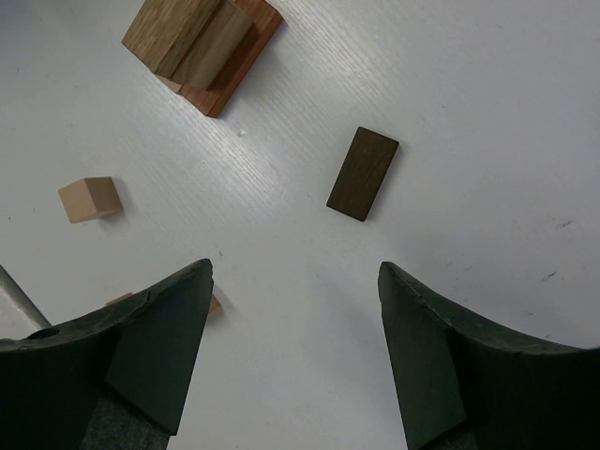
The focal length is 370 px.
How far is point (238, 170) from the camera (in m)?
0.290
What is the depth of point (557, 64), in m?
0.228
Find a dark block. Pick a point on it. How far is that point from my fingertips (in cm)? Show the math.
Where the fingertips would meet: at (294, 268), depth ≈ 14.9 cm
Dark block: at (363, 172), depth ≈ 25.3 cm
Forward = object depth - fingertip depth = 25.3 - 14.9 = 10.4 cm
Right of the fingertips ≈ 4.4 cm
Down from the fingertips ≈ -5.3 cm
Straight-line distance = √(forward² + right² + down²) = √(10.4² + 4.4² + (-5.3)²) = 12.5 cm
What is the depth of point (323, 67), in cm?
26.2
